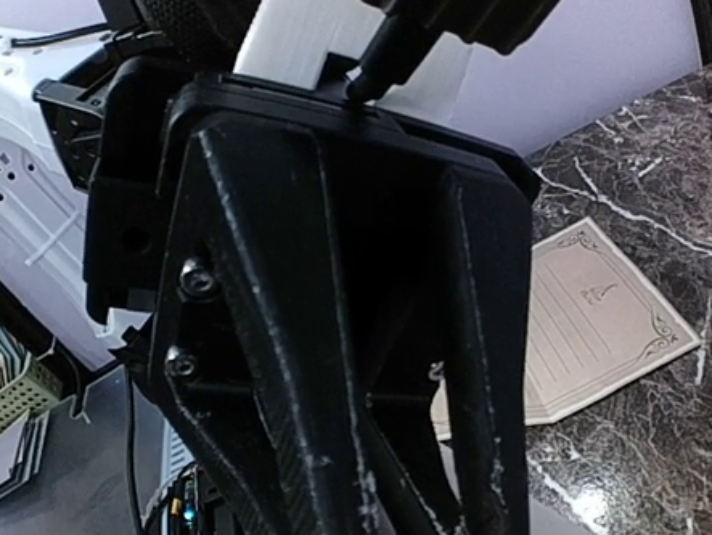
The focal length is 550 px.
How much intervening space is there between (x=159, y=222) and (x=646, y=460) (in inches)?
12.79

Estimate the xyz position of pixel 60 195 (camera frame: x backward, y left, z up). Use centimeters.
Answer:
(-38.1, 22.7, 5.8)

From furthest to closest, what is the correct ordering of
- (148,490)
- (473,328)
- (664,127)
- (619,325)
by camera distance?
(664,127) → (148,490) → (619,325) → (473,328)

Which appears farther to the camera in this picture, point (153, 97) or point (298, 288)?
point (153, 97)

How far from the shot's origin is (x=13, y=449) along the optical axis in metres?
0.613

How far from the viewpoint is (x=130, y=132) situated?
0.110 m

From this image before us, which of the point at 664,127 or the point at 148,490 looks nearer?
the point at 148,490

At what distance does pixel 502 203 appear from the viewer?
0.105 meters

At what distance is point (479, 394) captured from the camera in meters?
0.080

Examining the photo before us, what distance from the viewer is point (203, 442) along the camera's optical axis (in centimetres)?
9.3

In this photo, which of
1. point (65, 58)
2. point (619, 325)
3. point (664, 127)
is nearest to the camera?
point (65, 58)

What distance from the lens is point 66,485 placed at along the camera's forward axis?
1.817 ft

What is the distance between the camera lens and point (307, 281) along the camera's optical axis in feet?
0.247

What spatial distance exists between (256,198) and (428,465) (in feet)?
0.195

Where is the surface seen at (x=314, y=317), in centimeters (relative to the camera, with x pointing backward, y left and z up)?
(-7.3, 0.6, -0.7)

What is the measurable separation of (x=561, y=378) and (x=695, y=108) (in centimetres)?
40.2

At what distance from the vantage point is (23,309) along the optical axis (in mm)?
631

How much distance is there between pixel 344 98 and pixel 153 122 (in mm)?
41

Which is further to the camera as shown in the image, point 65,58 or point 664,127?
point 664,127

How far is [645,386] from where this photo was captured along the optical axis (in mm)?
345

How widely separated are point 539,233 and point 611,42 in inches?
12.24

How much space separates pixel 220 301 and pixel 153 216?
0.035 meters

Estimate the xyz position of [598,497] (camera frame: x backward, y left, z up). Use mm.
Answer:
(-304, -154, -143)
